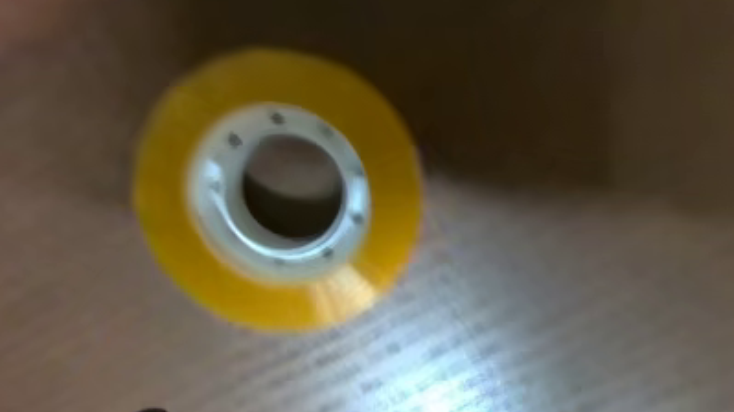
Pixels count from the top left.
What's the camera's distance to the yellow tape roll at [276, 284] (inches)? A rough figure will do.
Roughly 5 inches from the viewpoint.
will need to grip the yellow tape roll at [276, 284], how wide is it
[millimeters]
About 55 millimeters.
